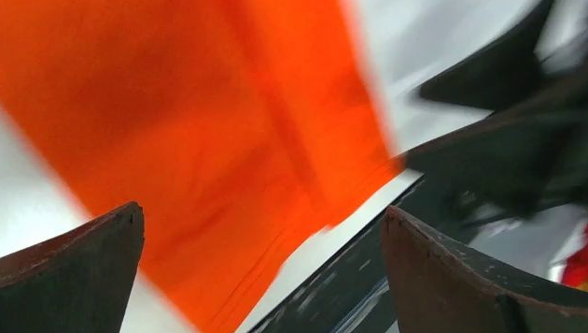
camera range to the point at [103, 256] (mm): 112
Euclidean the point at [103, 256]–the point at [91, 141] (mm): 110
camera-to-point at [550, 141] distance (mm): 208
